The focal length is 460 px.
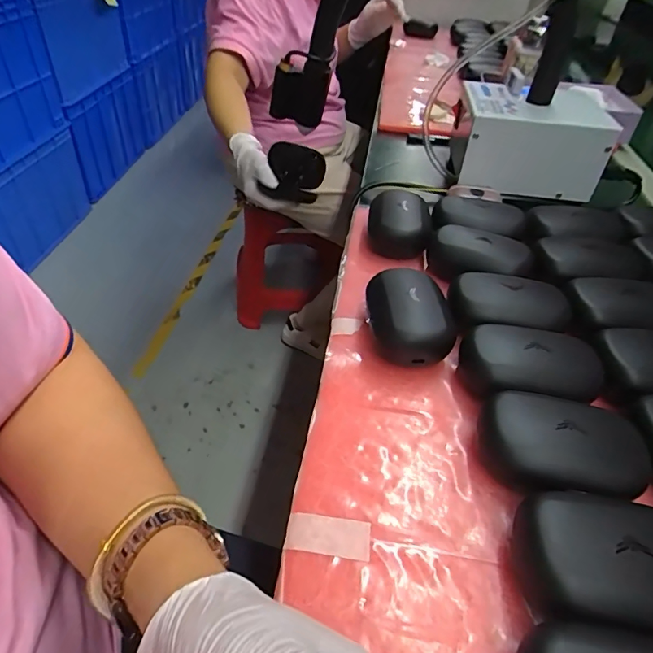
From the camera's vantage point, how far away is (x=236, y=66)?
0.78 meters

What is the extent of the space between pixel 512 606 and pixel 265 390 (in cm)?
101.3

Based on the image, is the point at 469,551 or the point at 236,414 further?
the point at 236,414

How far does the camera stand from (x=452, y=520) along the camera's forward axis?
24.4 centimetres

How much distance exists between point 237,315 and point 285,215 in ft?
1.24

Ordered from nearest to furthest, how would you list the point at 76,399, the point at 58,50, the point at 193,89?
the point at 76,399 < the point at 58,50 < the point at 193,89

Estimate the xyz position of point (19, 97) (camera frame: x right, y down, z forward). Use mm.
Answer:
(-892, -663, 1330)

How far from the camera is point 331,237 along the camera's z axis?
108.4 cm

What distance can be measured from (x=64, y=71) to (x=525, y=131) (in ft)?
5.23

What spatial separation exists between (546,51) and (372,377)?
0.55m

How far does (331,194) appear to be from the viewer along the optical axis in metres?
1.02

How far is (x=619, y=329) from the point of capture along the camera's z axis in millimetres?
316

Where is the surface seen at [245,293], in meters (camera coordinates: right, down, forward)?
(-0.239, -0.098, 1.356)

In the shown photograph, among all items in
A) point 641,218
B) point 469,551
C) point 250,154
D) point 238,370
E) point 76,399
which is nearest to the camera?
point 469,551

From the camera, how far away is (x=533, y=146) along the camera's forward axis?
1.575 ft

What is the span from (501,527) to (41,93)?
1.72 meters

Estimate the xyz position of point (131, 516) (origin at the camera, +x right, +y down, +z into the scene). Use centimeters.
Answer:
(-9.0, 8.7, 20.9)

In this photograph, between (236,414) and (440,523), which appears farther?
(236,414)

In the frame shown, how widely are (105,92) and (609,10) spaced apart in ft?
5.67

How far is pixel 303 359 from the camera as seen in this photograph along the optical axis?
1272mm

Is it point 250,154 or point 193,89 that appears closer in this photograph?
point 250,154

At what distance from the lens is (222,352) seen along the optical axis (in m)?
1.29

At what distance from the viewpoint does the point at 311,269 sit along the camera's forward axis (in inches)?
63.76
